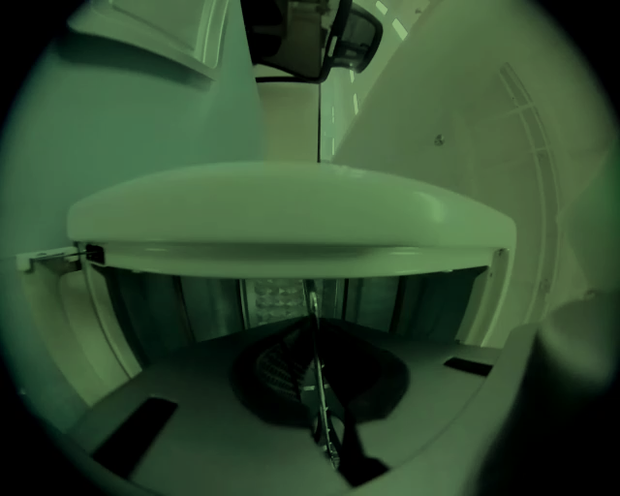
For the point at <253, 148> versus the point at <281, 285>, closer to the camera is the point at <281, 285>.
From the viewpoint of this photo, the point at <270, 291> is 29 cm away.
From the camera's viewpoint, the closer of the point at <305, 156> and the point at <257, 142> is the point at <257, 142>.
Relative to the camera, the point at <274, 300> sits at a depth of 29 cm.
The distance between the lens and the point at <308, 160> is 61 cm.
